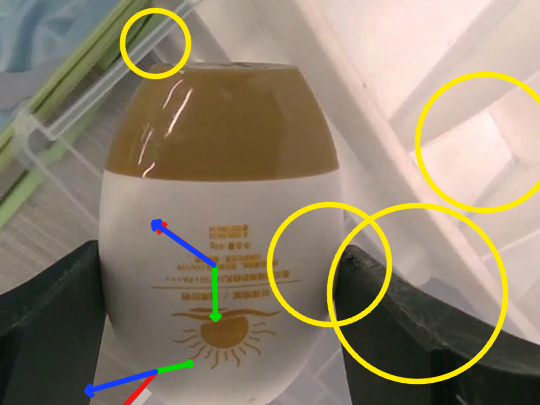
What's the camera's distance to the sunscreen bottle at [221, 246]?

118 mm.

